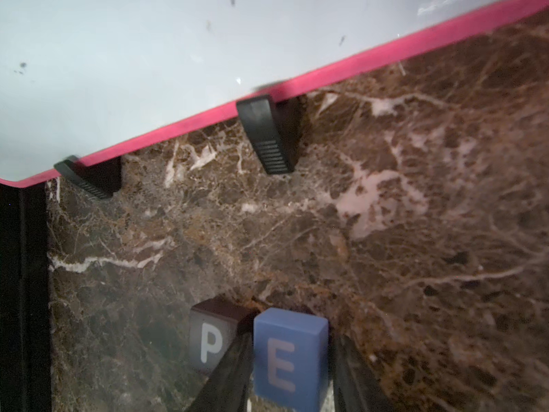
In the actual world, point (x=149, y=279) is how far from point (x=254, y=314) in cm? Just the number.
8.5
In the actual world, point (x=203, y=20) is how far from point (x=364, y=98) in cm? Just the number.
6.3
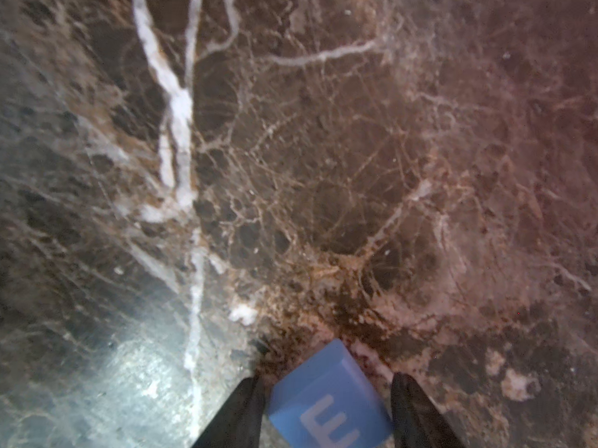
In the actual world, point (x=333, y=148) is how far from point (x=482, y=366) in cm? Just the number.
9.6
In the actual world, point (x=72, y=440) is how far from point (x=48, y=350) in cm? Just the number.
3.1
